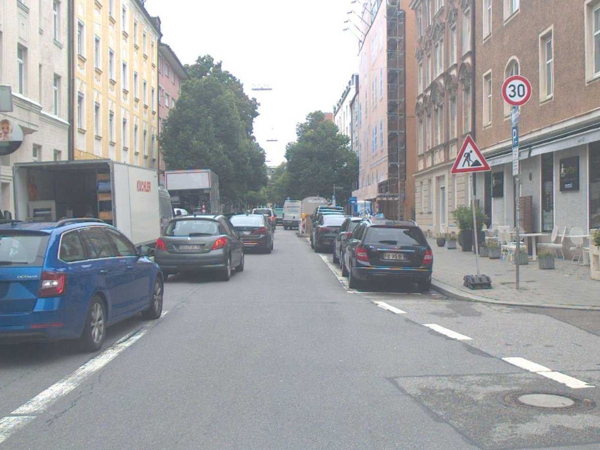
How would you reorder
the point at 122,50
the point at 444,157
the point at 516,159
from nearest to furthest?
the point at 516,159
the point at 444,157
the point at 122,50

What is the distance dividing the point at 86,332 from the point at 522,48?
2140cm

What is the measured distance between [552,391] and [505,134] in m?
22.8

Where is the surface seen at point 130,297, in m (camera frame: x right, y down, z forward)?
(-2.18, 0.88, 9.83)

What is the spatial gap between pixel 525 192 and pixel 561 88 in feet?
15.1

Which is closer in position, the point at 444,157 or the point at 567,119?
the point at 567,119

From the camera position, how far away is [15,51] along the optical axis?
98.9ft

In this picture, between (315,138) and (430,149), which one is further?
(315,138)

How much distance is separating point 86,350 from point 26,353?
86 cm

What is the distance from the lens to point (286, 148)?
79444 millimetres

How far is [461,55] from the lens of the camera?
3491cm

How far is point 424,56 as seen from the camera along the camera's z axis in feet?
146

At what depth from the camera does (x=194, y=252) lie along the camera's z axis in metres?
16.9

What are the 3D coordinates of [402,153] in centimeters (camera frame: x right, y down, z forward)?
(738, -489, 5413)

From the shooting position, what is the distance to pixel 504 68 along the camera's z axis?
91.5 feet

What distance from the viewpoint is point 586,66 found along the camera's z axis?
2017 centimetres

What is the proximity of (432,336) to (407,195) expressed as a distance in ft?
137

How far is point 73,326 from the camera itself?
313 inches

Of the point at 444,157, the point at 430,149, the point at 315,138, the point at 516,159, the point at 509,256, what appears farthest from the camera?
the point at 315,138

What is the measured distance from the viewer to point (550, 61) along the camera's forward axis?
23.5 m

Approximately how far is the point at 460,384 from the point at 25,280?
4.34 meters

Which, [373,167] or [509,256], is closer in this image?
[509,256]

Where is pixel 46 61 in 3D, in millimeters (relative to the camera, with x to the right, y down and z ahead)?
(-11840, -7318, 35862)
